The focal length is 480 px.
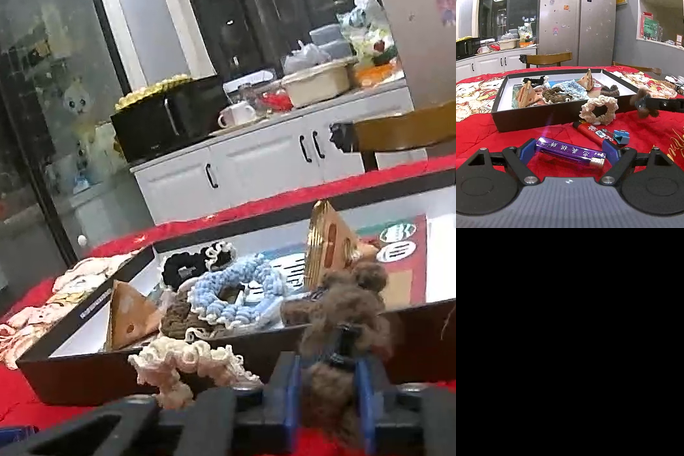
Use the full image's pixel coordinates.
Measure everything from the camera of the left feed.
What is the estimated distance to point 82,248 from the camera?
2.16 m

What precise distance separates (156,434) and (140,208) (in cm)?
243.7

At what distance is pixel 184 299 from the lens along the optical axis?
14.56 inches

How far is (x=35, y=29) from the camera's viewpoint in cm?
208.3

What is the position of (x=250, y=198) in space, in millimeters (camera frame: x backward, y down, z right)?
(-2083, -127, 98)

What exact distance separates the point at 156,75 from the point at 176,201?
0.76 m

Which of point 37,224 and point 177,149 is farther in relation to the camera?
point 177,149

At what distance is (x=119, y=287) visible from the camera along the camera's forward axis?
0.37 metres

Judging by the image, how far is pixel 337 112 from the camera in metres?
1.79

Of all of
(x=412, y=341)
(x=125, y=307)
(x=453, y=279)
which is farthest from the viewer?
(x=125, y=307)

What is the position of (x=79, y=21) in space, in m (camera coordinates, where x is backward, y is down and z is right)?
(-2.345, -1.075, -0.827)

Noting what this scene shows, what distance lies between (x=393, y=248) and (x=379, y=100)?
4.934 ft

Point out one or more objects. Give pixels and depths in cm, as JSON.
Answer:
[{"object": "brown fuzzy scrunchie", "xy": [340, 349], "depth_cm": 13.2}]

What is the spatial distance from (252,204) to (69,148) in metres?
1.73

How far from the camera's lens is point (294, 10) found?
7.125 feet

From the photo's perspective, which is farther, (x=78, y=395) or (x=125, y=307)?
(x=125, y=307)

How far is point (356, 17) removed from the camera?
1.82 metres

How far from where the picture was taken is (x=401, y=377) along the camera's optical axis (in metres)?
0.21
